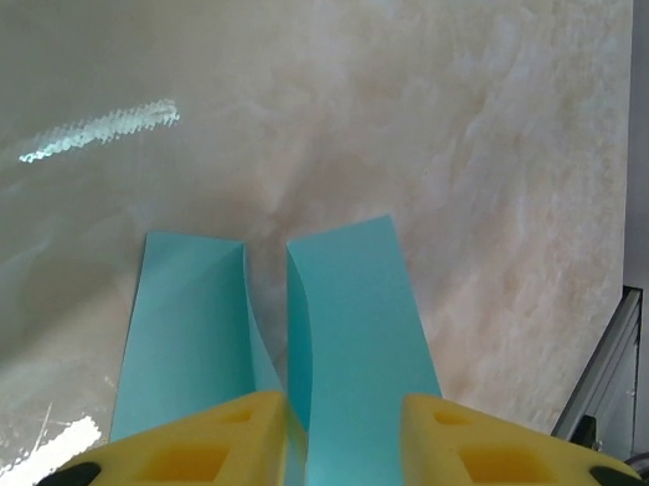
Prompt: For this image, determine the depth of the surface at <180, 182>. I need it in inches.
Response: roughly 4.8 in

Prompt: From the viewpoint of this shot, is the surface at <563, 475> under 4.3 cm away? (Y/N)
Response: N

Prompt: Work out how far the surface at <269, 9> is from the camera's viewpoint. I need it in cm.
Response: roughly 13.4 cm

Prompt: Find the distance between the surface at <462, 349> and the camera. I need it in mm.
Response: roughly 250 mm

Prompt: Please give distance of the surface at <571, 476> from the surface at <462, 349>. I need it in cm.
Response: roughly 19.5 cm

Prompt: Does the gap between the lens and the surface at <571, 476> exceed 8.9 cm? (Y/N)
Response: N

